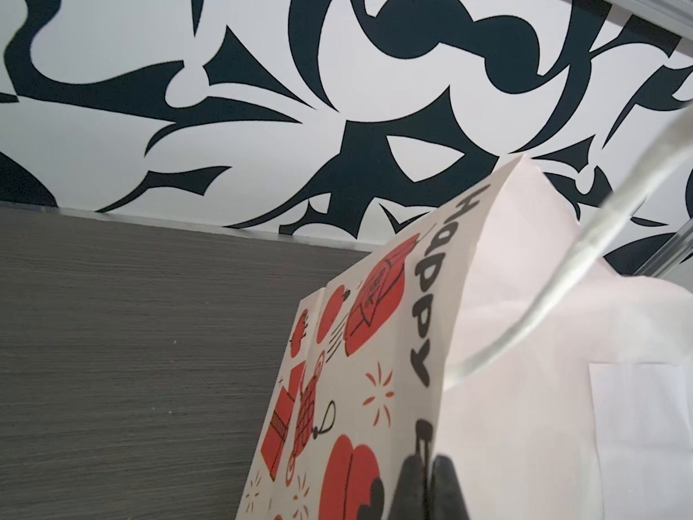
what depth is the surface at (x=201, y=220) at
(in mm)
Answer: 593 millimetres
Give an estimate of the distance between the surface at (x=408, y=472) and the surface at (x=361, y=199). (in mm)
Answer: 510 millimetres
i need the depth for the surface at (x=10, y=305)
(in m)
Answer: 0.453 metres
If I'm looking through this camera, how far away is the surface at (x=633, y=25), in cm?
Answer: 40.2 centimetres
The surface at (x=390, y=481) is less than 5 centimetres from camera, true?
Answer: No
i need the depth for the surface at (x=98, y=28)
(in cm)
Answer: 42.3 centimetres
